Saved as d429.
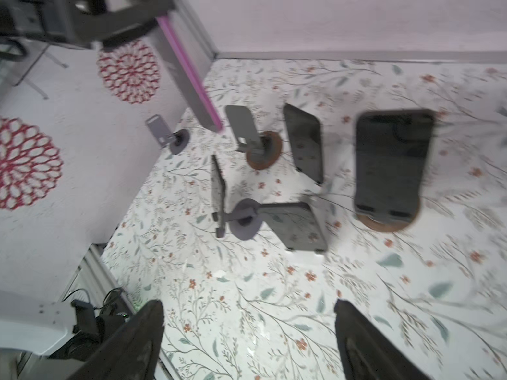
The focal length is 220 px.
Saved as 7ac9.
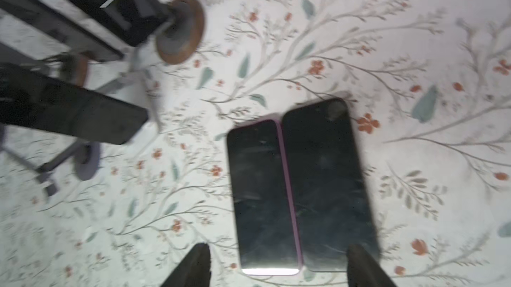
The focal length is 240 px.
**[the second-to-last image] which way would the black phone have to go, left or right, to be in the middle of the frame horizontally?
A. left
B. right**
A

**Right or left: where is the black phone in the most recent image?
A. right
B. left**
B

